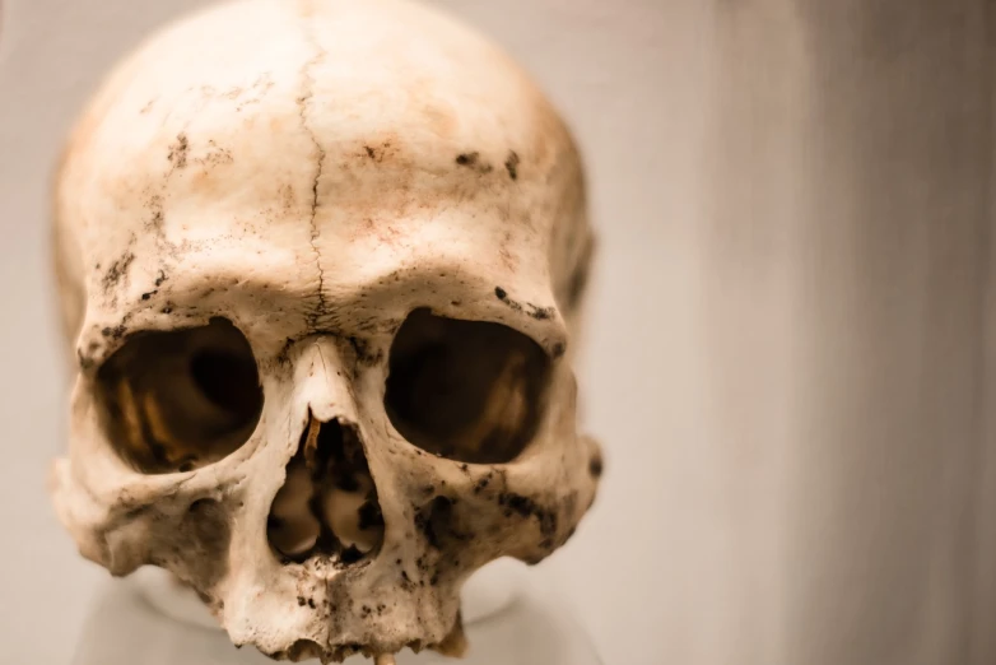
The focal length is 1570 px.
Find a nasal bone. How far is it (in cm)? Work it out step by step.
Pixel: (325, 380)
Endpoints: (313, 336), (335, 419)
Span in the image = √((335 - 313)² + (419 - 336)²) = 86 px
Physical span ≈ 1.9 cm
Depth = focal length · physical span / span in the image = 1570 · 1.9 / 86 = 34.7 cm
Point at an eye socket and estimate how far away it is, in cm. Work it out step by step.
Pixel: (181, 396)
Endpoints: (106, 427), (255, 366)
Span in the image = √((255 - 106)² + (427 - 366)²) = 161 px
Physical span ≈ 4.1 cm
Depth = focal length · physical span / span in the image = 1570 · 4.1 / 161 = 40.0 cm
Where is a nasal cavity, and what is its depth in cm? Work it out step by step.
Pixel: (326, 500)
Endpoints: (322, 557), (334, 419)
Span in the image = √((334 - 322)² + (557 - 419)²) = 139 px
Physical span ≈ 3.2 cm
Depth = focal length · physical span / span in the image = 1570 · 3.2 / 139 = 36.1 cm
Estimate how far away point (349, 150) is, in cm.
35.8
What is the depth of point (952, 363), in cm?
46.3
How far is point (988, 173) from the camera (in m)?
0.442
